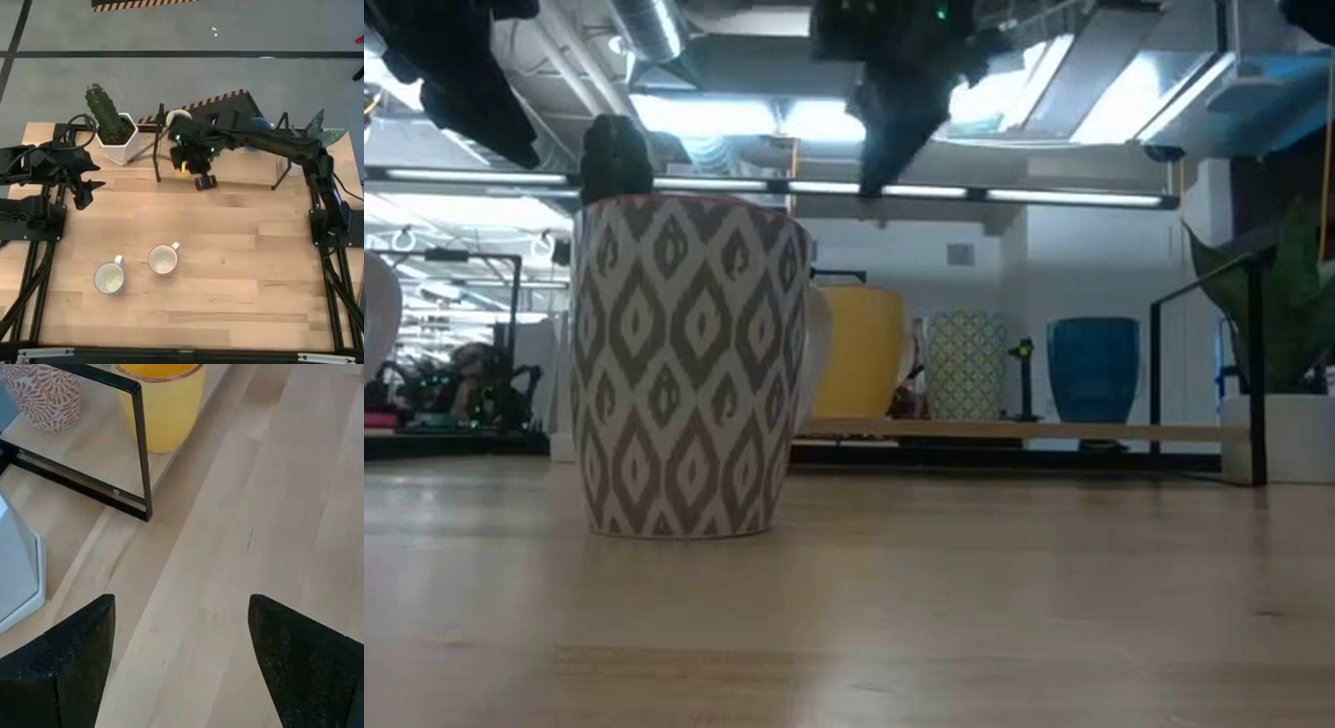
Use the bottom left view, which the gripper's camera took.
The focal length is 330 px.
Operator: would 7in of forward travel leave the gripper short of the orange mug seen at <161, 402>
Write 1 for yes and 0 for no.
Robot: 1
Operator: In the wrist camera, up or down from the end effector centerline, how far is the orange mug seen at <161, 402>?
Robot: Up by 3.1in
